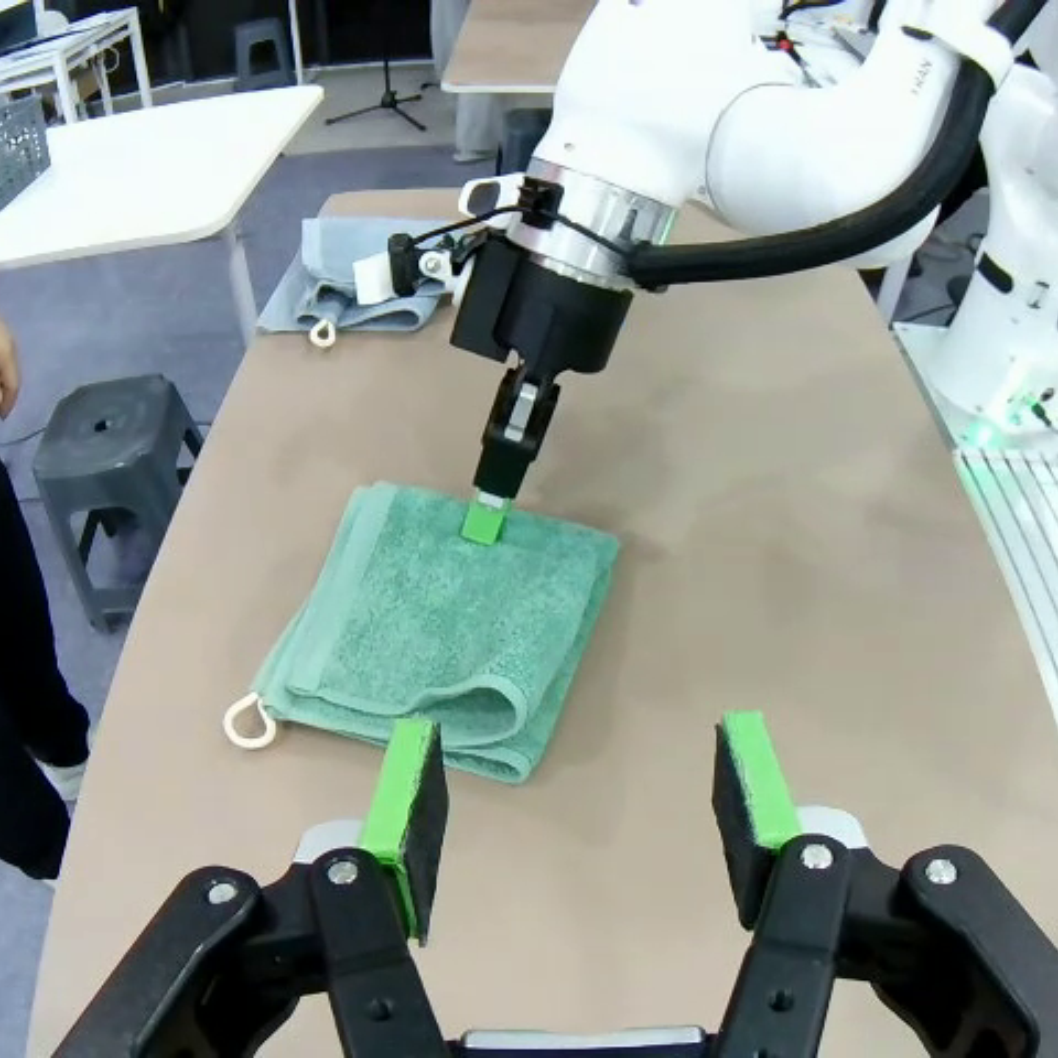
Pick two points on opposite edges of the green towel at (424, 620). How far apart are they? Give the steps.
True span ≈ 17.3 cm
Endpoints: (314, 590), (578, 663)
Apparent span = √((578 - 314)² + (663 - 590)²) = 274 px
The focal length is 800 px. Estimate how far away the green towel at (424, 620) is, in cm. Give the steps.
Distance = focal length · true span / apparent span = 800 · 17.3 / 274 = 50.5 cm
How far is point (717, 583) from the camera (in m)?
0.514
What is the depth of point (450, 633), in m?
0.476
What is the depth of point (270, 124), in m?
1.079
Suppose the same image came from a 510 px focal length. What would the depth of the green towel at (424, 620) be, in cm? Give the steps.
Distance = focal length · true span / apparent span = 510 · 17.3 / 274 = 32.2 cm
